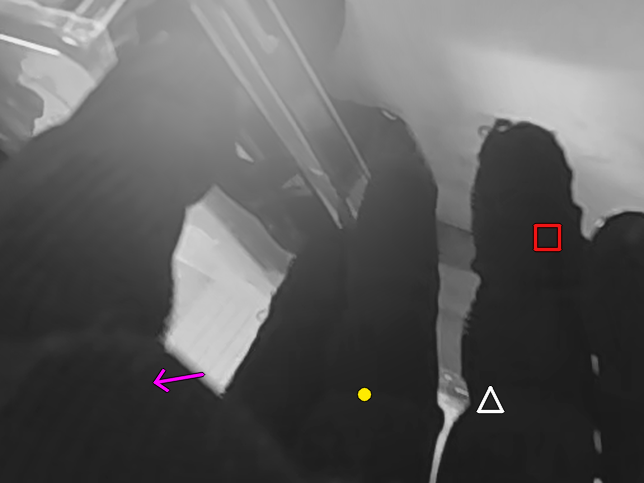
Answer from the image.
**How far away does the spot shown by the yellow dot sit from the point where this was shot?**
10.7 cm

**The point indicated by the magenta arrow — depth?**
6.3 cm

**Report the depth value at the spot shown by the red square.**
11.4 cm

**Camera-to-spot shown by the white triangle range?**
10.1 cm

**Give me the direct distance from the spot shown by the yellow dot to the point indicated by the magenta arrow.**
5.0 cm

